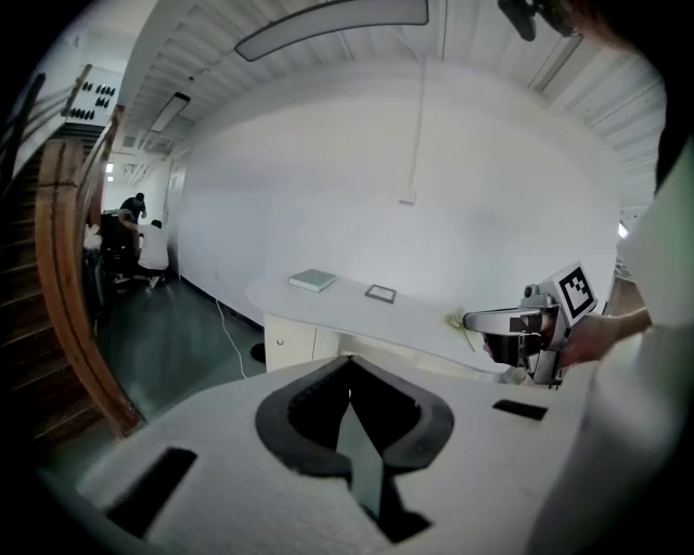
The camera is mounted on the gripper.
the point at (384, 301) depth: 82.6cm.
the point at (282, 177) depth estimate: 111.7cm.
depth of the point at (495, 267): 78.9cm.
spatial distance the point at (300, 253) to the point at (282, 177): 63.0cm.
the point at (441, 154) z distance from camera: 77.3cm.
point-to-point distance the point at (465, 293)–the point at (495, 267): 24.4cm.
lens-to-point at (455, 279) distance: 87.8cm.
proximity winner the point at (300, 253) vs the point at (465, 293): The point at (465, 293).
